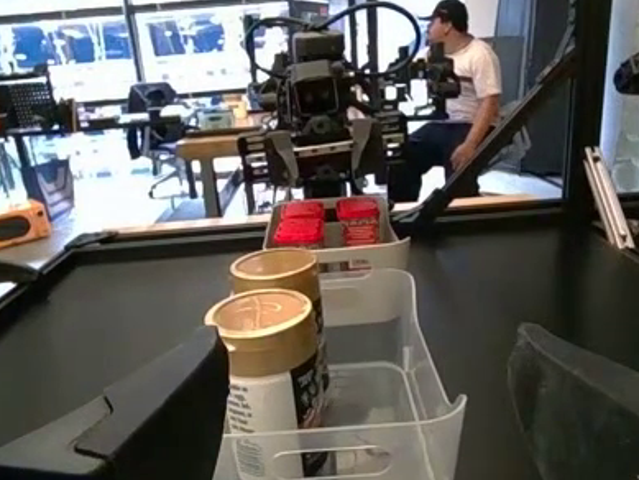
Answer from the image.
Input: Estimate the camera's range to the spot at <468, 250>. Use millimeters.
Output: about 607 millimeters
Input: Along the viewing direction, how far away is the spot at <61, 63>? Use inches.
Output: about 126.4 inches
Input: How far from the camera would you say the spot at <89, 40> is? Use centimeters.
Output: about 319.2 centimeters
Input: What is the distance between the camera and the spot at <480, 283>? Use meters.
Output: about 0.522 meters
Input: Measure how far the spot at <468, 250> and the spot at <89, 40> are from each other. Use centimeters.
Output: about 323.8 centimeters
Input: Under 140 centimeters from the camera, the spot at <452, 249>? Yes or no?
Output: yes
